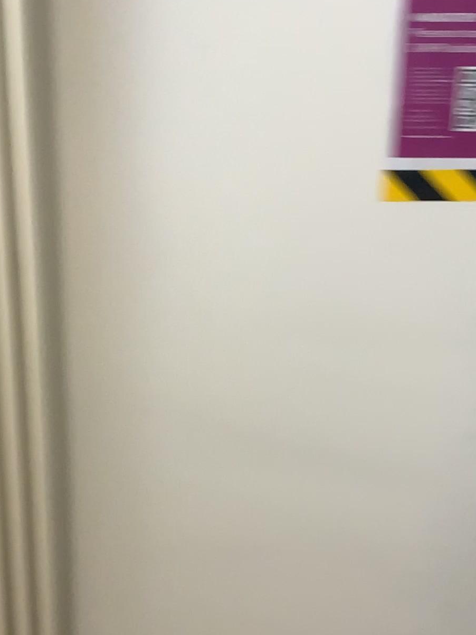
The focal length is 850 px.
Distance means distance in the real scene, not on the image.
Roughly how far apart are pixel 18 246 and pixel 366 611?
3.11 ft

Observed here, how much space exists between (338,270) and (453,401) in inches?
12.4

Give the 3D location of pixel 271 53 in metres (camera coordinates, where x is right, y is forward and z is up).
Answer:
(0.05, 1.33, 0.41)

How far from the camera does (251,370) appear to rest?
149 centimetres

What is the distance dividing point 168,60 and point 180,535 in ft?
2.80

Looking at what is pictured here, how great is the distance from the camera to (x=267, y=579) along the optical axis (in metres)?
1.61

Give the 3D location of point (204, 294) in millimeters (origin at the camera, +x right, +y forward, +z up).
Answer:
(-58, 1449, 39)

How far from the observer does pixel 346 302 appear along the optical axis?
4.74ft

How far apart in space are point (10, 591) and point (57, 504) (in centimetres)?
18

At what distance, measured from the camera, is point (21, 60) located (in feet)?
4.36

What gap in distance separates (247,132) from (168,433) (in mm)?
550

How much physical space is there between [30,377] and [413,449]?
27.3 inches

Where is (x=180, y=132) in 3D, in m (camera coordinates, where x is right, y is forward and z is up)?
(-0.09, 1.37, 0.30)

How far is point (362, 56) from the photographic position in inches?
52.2

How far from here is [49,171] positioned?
140 cm

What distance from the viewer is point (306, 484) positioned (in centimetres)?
155

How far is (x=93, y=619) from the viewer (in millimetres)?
1652

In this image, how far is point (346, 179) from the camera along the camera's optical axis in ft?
4.54
